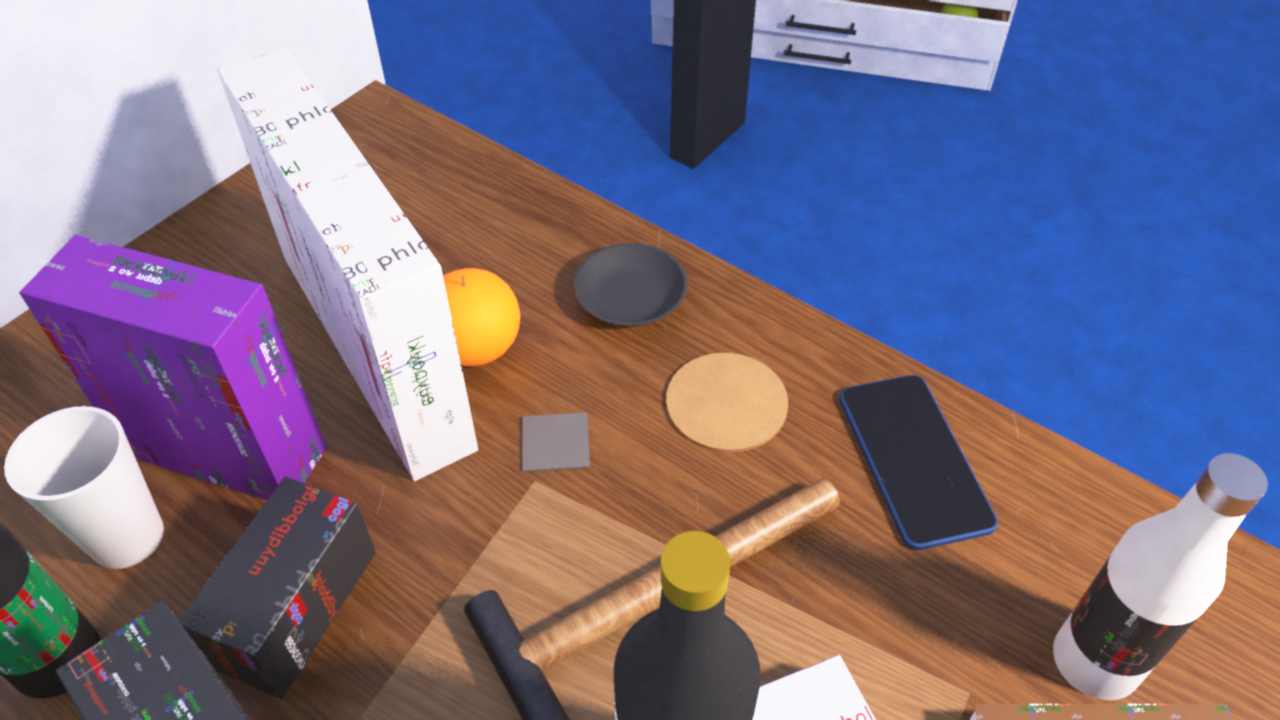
Is the box at (180, 363) nearer than 40 centimetres to the camera or not?
A. No
B. Yes
A.
Is the bowl at (630, 284) nearer than 160 centimetres to the camera or not?
A. Yes
B. No
A.
Is point (408, 422) nearer than 50 centimetres to the camera or not?
A. No
B. Yes
A.
Is point (236, 519) nearer than 60 centimetres to the camera or not?
A. Yes
B. No
B.
